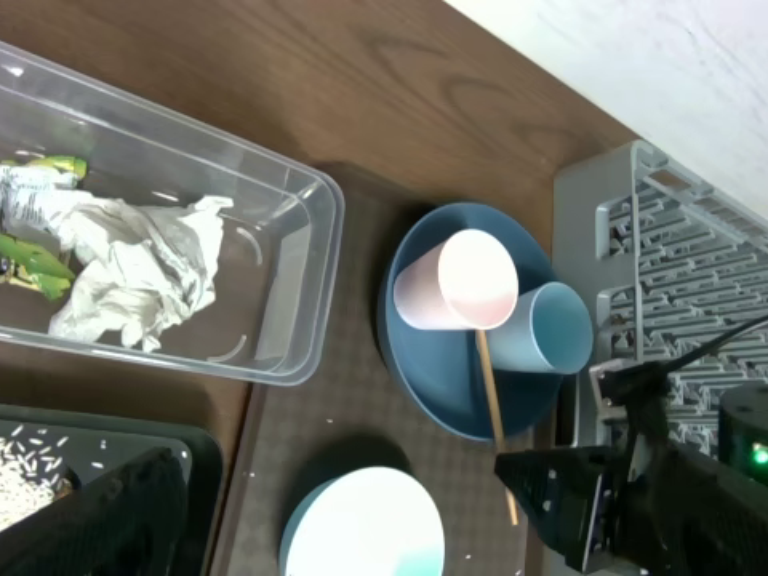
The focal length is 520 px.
<question>From fingertips to the light-blue cup, what's the distance? (in centimetres) Roughly is fine.</question>
<answer>37 centimetres.</answer>
<question>how far in front of the tool tip is the blue plate at (432, 360), along the approach
(in centimetres) Roughly is fine.</question>
<answer>31 centimetres.</answer>
<question>Figure out whether the blue plate at (432, 360) lies left or right of the hand.</question>
<answer>Right.</answer>
